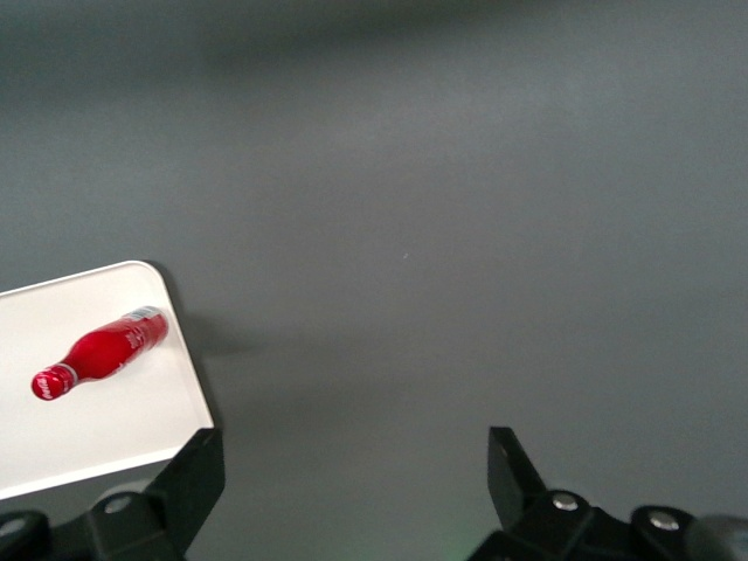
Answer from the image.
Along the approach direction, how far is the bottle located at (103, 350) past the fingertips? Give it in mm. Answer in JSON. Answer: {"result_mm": 296}
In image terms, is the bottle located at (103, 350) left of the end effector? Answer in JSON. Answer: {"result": true}
